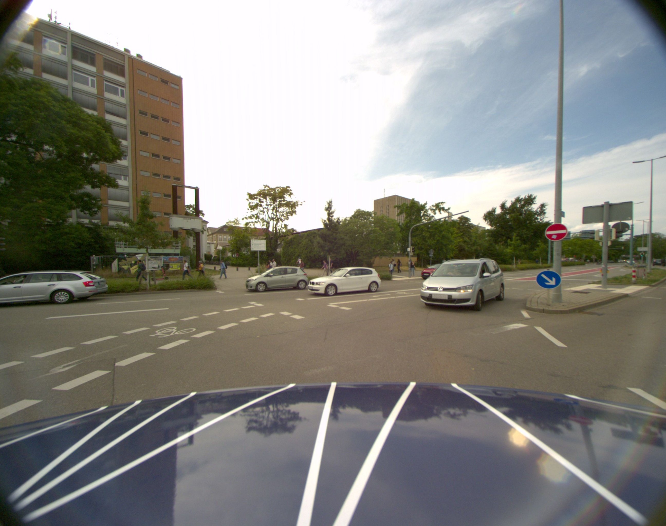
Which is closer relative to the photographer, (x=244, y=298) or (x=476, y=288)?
(x=476, y=288)

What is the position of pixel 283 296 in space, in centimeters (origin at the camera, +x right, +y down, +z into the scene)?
(-277, 166, 1263)

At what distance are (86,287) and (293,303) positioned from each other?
944 centimetres

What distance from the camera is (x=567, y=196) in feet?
23.9

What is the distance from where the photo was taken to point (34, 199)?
18.4 metres

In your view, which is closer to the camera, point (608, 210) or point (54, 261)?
point (608, 210)

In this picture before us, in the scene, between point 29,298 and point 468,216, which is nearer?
point 29,298

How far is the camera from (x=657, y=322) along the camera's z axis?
5961 millimetres

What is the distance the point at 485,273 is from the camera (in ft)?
31.8

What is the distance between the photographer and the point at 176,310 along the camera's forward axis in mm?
9128

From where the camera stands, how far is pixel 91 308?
391 inches

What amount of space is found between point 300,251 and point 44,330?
108ft

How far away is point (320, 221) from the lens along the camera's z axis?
19.0 meters

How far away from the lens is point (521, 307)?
8292 millimetres

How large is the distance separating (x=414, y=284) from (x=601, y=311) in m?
10.6

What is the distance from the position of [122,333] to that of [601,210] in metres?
21.3

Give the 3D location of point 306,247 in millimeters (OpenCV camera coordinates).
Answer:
(-4375, -2746, 36695)

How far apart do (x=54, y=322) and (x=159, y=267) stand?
53.2ft

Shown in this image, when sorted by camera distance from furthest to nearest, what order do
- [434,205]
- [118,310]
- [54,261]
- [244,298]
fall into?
[434,205] → [54,261] → [244,298] → [118,310]

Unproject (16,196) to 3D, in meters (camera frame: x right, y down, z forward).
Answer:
(-26.14, -5.69, 19.23)

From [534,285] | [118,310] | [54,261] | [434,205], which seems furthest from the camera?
[434,205]

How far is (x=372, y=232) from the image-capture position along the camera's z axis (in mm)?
25916

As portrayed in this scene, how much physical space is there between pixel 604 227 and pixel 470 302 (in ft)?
38.4
